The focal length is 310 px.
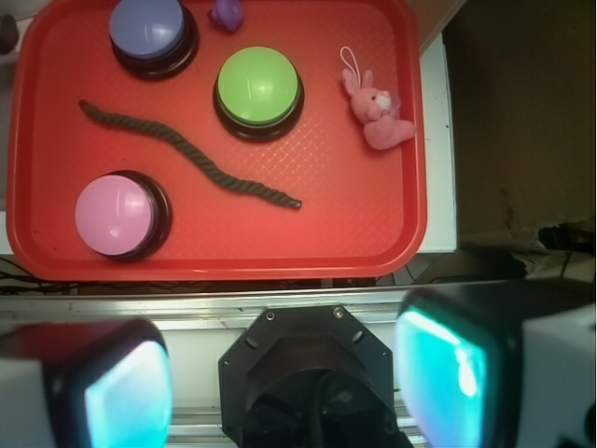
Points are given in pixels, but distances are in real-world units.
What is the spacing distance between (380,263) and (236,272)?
0.135 meters

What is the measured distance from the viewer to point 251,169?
29.8cm

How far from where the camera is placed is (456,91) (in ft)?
1.004

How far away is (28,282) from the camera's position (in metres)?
0.287

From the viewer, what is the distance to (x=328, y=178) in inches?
11.82

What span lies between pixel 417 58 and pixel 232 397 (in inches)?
14.37

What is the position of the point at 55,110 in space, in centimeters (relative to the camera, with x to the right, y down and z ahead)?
(-23.2, -12.0, 29.5)

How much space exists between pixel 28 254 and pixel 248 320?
0.734 feet

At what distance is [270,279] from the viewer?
0.291 meters

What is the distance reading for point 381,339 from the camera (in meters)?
0.286

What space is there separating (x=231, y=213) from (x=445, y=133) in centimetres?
23.1

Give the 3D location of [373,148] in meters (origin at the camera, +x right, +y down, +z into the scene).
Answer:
(0.089, -0.079, 0.303)

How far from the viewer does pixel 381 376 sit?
26.2 centimetres

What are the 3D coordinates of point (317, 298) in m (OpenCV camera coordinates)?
(0.032, 0.065, 0.288)

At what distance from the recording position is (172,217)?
292mm

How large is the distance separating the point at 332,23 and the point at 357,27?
0.027 m

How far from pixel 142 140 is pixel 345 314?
252 millimetres

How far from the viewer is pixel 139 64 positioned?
27.8 centimetres
